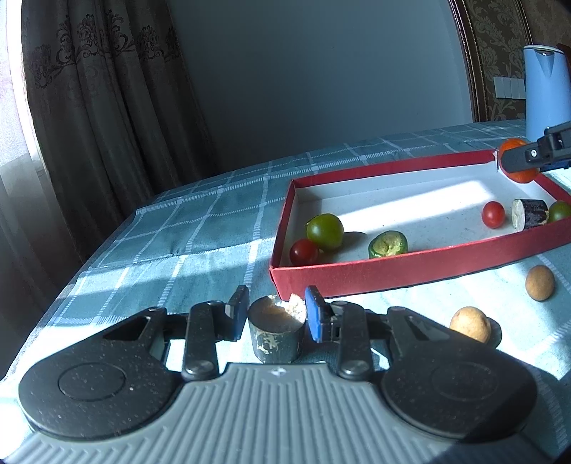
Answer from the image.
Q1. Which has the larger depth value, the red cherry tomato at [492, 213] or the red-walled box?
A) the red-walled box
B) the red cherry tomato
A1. A) the red-walled box

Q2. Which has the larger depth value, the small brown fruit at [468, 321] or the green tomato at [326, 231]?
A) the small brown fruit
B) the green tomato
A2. B) the green tomato

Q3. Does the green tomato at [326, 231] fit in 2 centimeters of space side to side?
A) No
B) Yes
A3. A) No

